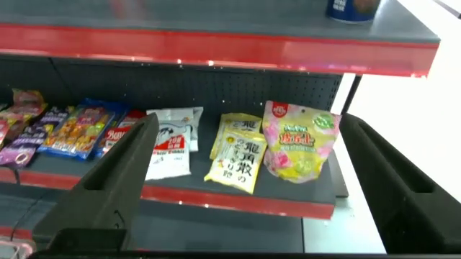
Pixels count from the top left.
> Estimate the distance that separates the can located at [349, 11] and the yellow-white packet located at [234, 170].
43.9 centimetres
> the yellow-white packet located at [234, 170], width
11.7 centimetres
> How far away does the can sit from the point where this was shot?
30.6 centimetres
